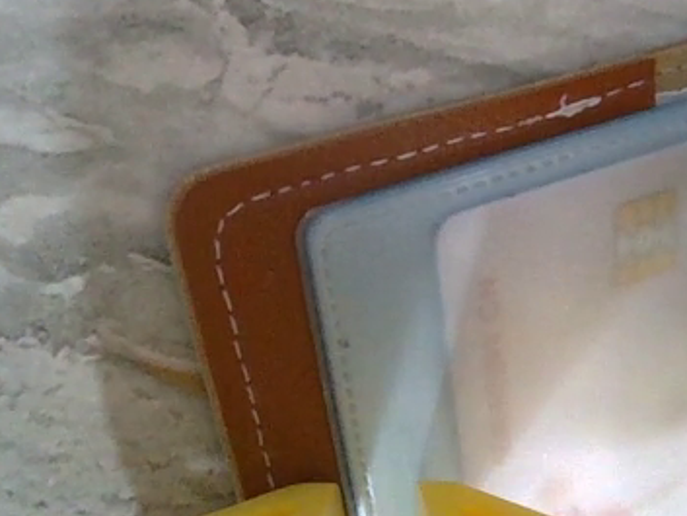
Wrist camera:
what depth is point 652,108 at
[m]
0.088 m
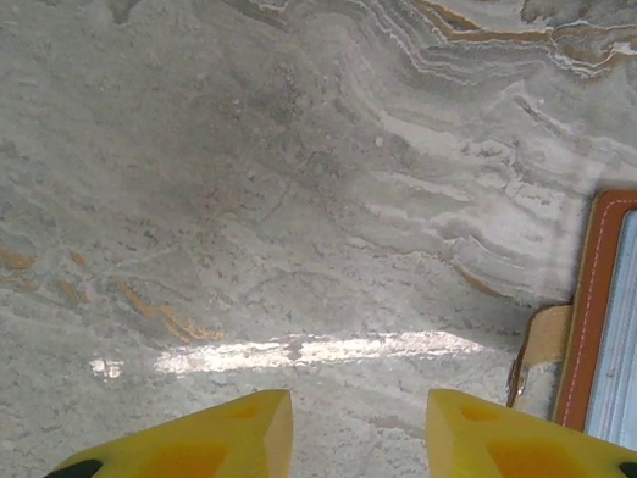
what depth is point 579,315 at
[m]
0.160 m
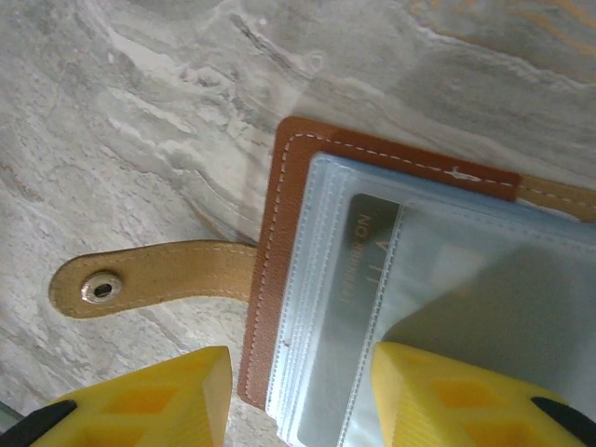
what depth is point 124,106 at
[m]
0.115 m
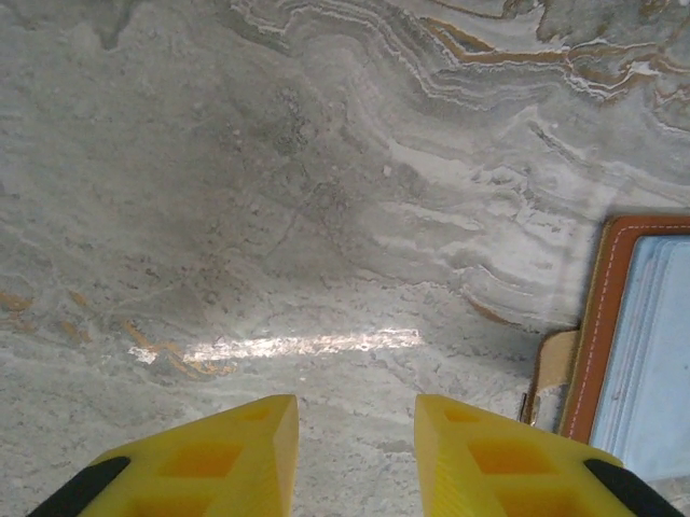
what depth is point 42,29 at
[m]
0.092 m
